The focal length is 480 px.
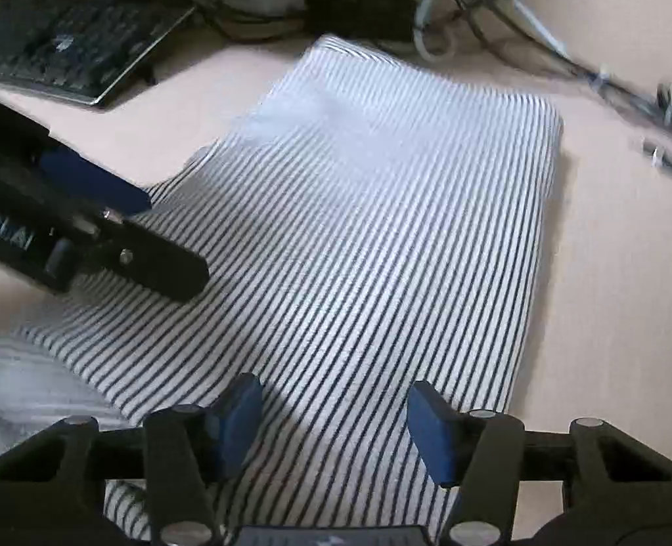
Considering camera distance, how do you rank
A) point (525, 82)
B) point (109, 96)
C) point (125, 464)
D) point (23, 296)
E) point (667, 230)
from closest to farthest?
point (125, 464) → point (23, 296) → point (667, 230) → point (109, 96) → point (525, 82)

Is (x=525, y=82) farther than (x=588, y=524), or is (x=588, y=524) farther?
(x=525, y=82)

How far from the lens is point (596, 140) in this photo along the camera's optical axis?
361 millimetres

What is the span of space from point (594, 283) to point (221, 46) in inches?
15.81

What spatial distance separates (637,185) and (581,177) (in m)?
0.052

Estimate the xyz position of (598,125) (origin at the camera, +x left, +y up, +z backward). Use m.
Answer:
(-0.233, 0.130, -0.378)

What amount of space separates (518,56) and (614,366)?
328 mm

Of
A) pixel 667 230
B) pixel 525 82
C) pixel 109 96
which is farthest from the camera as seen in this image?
pixel 525 82

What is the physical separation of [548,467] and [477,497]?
28mm

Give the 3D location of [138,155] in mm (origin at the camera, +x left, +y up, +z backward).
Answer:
(142, 85, -328)

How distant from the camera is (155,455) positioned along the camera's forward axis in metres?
0.075

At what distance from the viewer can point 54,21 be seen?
0.402m

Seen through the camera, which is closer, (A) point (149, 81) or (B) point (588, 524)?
(B) point (588, 524)

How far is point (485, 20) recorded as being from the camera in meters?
0.406

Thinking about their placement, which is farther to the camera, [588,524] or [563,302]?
[563,302]

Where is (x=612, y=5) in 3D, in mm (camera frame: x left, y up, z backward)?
(-252, 242, -346)

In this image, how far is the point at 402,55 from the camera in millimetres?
429

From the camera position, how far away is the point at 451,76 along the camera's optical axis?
0.414 metres

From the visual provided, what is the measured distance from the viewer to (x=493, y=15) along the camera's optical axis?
1.310 feet

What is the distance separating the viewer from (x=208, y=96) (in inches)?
15.05

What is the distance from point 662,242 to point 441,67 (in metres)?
0.253

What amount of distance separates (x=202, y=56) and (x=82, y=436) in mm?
436

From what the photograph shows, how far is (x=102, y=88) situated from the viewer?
34.0cm
